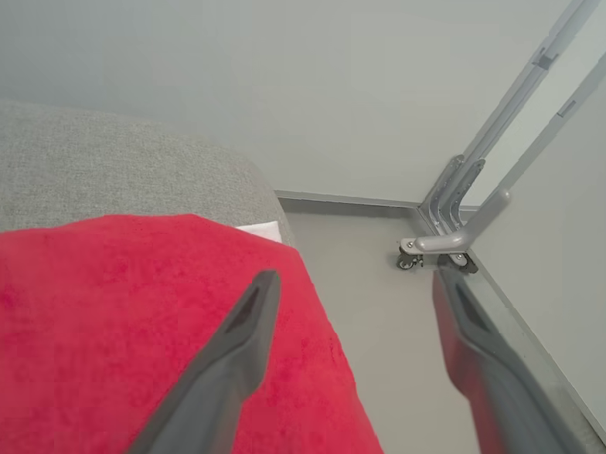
- Calculate the distance from the spot at x=53, y=225 to the spot at x=394, y=171.
(a) 47.4 inches
(b) 28.4 inches
- (b)
- Which sits closer to the camera, the spot at x=394, y=171 or the spot at x=465, y=45, in this frame?
(a) the spot at x=465, y=45
(b) the spot at x=394, y=171
- (a)
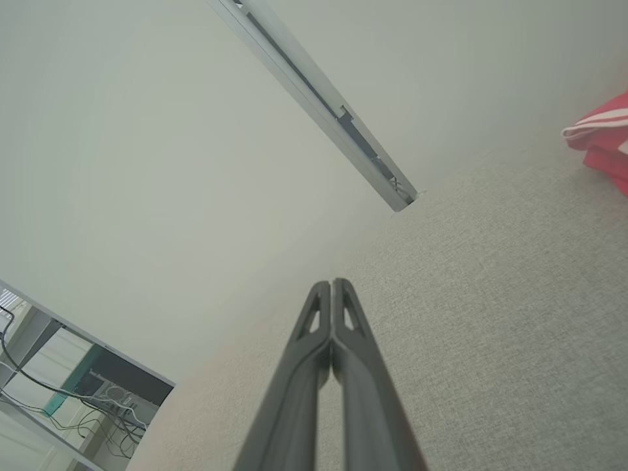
- Calculate the distance from the spot at x=479, y=265 to the spot at x=195, y=159.
(a) 43.5 inches
(b) 25.5 inches
- (b)
- Which sits closer to the camera, the spot at x=488, y=380 or the spot at x=358, y=115, in this frame?
(a) the spot at x=358, y=115
(b) the spot at x=488, y=380
- (b)
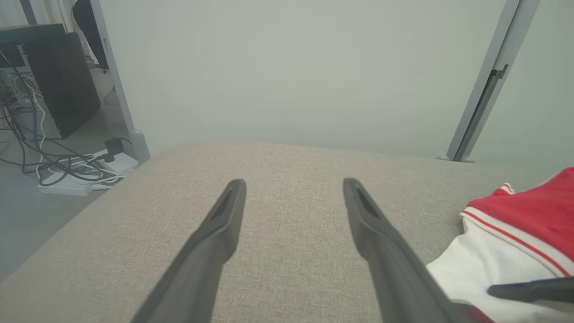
- Calculate the distance from the spot at x=261, y=277 to the spot at x=327, y=112.
(a) 100.2 inches
(b) 59.2 inches
(c) 34.9 inches
(d) 20.6 inches
- (d)
- Which sits closer to the camera, the spot at x=261, y=277 or the spot at x=327, y=112, in this frame?
(a) the spot at x=261, y=277
(b) the spot at x=327, y=112
- (a)
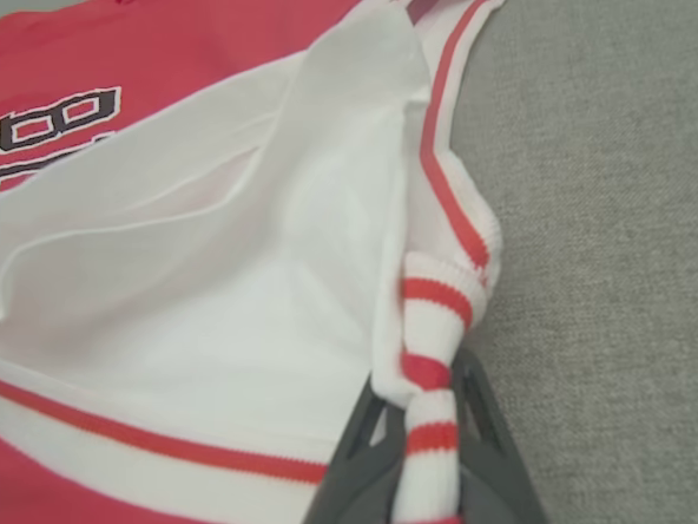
- Calculate the distance from the spot at x=645, y=137 to the spot at x=288, y=325.
(a) 3.7 inches
(b) 6.5 inches
- (a)
